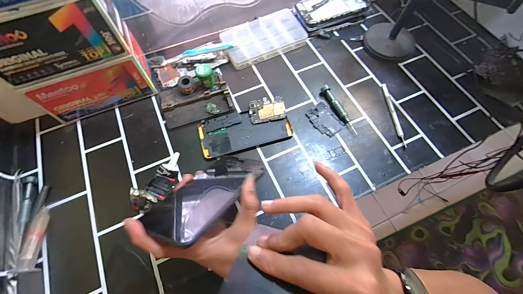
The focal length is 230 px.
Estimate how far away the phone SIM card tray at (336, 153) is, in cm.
40.8
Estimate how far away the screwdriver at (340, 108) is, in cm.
43.6
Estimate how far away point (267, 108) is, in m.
0.433
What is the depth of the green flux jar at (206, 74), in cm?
44.5
